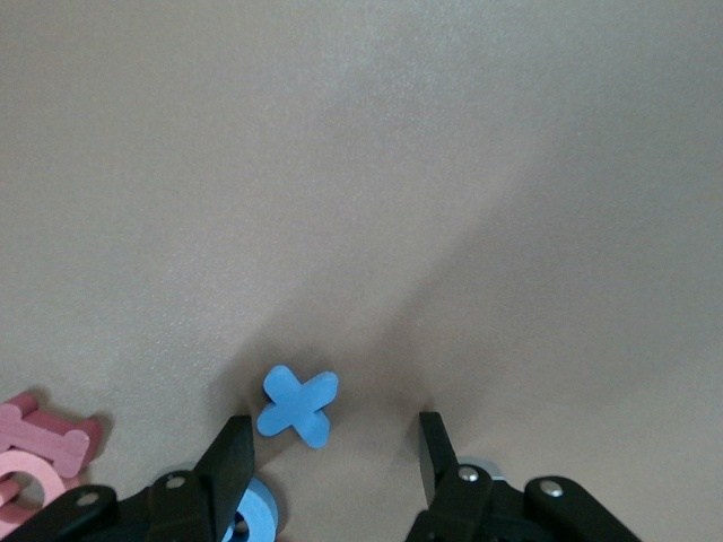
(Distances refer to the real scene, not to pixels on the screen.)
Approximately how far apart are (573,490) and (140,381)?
136mm

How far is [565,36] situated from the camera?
0.143m

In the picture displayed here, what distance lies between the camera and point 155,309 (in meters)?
0.148

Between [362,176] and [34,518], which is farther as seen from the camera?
[362,176]

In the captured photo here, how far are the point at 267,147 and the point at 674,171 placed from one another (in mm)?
138

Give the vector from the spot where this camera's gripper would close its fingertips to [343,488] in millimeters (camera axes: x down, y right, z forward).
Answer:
(17, 4, -9)

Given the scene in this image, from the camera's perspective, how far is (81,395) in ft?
0.493

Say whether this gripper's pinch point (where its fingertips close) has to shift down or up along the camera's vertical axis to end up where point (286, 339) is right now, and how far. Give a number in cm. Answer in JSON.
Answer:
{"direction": "up", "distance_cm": 3.7}

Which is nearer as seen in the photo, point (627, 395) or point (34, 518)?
point (34, 518)

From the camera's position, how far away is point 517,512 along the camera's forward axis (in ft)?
0.341

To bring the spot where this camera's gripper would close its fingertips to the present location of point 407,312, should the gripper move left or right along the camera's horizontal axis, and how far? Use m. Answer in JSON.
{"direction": "right", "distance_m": 0.026}

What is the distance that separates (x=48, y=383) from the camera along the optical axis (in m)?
0.150

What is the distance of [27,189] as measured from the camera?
0.144m

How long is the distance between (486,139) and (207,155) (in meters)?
0.093

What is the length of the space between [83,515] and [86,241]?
0.284 feet

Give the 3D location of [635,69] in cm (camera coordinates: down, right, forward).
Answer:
(-6.8, 9.0, 14.4)

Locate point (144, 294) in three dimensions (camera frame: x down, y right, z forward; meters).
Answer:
(0.007, -0.075, 0.148)

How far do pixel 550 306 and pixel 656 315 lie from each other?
0.126 ft

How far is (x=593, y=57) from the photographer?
0.144 m

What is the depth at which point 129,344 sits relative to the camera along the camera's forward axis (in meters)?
0.149

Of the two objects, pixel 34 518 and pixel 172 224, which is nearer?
pixel 34 518

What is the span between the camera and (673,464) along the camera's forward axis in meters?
0.157

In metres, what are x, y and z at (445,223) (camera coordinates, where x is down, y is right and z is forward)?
(-0.017, 0.027, 0.148)

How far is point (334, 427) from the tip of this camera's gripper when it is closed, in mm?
12

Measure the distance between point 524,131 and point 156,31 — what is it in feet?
0.410
